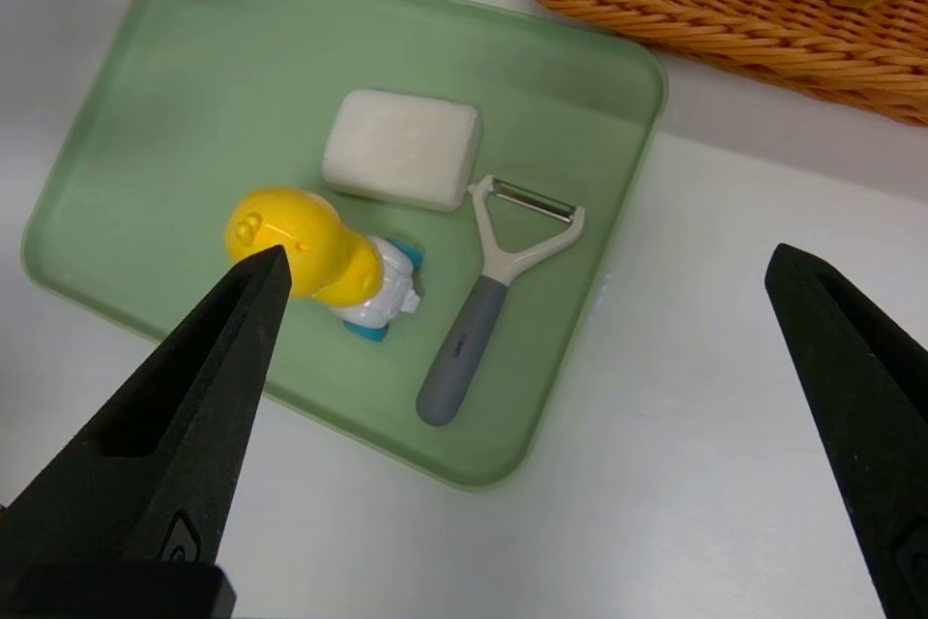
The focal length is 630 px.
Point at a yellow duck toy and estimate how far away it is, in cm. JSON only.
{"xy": [353, 270], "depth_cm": 31.7}
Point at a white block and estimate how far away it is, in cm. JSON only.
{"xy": [404, 136], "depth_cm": 35.9}
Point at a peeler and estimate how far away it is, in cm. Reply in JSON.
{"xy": [448, 381], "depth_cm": 33.4}
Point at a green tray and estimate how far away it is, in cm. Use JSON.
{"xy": [258, 33], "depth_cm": 42.9}
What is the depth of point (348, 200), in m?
0.390
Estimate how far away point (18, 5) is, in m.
0.489
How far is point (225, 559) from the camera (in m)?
0.369
